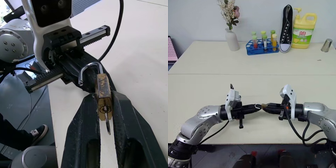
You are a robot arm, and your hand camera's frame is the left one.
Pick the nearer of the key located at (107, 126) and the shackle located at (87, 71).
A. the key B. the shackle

A.

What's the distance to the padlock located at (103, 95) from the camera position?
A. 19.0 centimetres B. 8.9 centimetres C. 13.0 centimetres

B.

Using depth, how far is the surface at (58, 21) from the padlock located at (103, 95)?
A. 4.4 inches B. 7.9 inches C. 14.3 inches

A.

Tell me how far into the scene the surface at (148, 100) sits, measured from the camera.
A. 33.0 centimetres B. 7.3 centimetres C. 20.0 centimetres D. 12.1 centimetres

C.

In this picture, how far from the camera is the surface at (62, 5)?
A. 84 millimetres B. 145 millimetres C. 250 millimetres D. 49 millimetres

B.

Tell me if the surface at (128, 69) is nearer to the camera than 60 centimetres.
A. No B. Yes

B.

